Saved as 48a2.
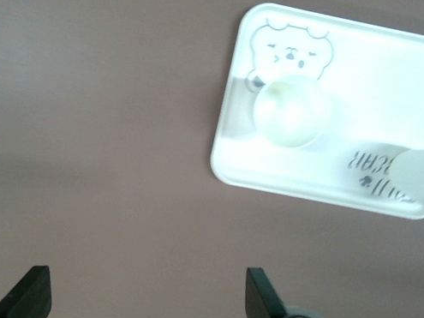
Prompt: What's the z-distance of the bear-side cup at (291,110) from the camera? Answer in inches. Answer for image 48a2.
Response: About 16.1 inches

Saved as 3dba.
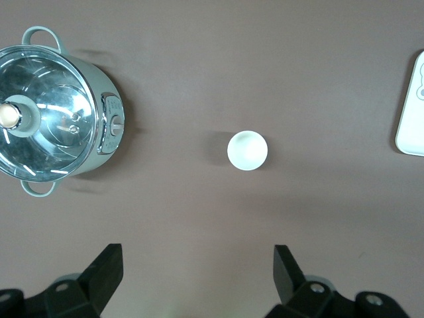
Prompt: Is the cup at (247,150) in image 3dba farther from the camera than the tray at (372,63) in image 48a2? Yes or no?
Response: Yes

